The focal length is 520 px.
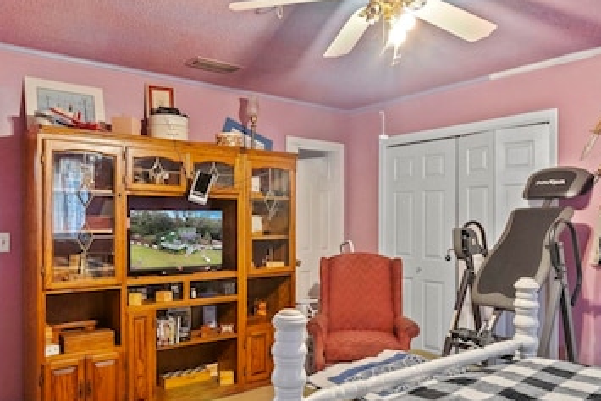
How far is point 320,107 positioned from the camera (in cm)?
491

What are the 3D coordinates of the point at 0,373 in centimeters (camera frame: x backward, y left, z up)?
(-317, 192, -111)

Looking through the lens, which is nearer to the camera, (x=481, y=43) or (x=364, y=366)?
(x=364, y=366)

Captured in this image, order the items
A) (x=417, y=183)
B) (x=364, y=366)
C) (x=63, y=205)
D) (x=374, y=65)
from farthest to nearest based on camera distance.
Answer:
1. (x=417, y=183)
2. (x=374, y=65)
3. (x=63, y=205)
4. (x=364, y=366)

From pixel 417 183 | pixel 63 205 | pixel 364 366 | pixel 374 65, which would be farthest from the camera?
pixel 417 183

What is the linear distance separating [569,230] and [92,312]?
3.23 meters

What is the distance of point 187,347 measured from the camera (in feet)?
12.8

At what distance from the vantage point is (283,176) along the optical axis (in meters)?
4.17

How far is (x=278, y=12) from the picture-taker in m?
2.68

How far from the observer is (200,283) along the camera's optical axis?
3.80 m

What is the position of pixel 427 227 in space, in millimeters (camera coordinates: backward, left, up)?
(-4367, -1061, -237)

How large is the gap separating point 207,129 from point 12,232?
1.62m

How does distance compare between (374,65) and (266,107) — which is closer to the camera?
(374,65)

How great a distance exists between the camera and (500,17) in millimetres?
2883

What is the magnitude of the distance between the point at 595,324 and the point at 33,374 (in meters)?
3.56

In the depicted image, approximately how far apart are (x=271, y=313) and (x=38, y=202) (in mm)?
1956

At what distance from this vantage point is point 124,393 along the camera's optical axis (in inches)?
126

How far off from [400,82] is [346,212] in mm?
1453

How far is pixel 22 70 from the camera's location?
131 inches

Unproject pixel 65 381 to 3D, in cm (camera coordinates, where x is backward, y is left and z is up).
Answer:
(-297, 141, -109)

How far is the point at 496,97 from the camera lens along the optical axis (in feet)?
13.0

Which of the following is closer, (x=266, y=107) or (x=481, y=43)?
(x=481, y=43)

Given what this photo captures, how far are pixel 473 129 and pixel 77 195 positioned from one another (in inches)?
114
